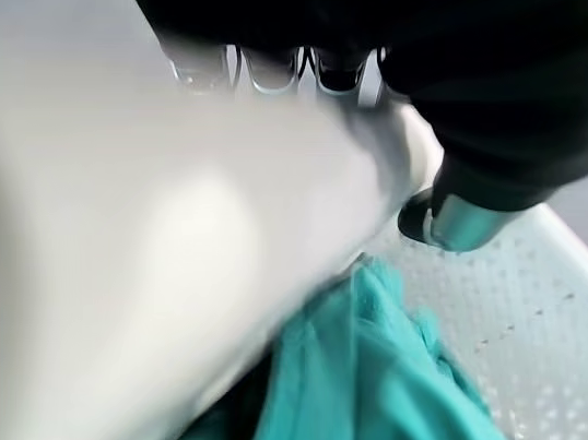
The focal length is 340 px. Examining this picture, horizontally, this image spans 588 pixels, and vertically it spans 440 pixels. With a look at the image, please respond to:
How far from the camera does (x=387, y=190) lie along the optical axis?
0.343 feet

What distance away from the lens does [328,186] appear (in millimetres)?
109

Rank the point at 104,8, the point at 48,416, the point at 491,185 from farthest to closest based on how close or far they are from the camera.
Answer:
1. the point at 104,8
2. the point at 48,416
3. the point at 491,185

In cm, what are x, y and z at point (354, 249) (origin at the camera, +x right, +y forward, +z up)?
(1.9, 10.8, -1.0)

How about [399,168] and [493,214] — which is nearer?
[493,214]

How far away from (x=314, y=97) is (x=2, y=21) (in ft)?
0.39

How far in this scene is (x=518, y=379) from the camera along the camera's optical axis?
0.406 feet

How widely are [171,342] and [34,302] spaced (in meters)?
0.05

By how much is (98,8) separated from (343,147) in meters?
0.14

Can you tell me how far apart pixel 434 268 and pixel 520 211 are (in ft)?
0.24

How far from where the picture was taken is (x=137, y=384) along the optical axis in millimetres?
104

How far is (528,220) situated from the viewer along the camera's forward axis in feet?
0.37

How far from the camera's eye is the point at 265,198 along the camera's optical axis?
4.13 inches

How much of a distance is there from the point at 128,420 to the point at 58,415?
0.02 metres

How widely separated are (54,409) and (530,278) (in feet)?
0.51

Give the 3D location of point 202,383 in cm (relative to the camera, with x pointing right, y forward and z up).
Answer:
(-2.4, 9.1, -4.4)

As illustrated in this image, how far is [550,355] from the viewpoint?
115mm

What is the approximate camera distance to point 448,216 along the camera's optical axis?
0.246 feet

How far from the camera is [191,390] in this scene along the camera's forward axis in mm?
90

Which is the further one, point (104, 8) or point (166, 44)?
point (104, 8)

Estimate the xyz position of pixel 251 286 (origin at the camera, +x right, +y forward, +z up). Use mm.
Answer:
(-14, 115, -23)

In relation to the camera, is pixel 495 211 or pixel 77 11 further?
pixel 77 11

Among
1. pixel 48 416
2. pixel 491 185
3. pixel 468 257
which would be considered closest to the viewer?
pixel 491 185
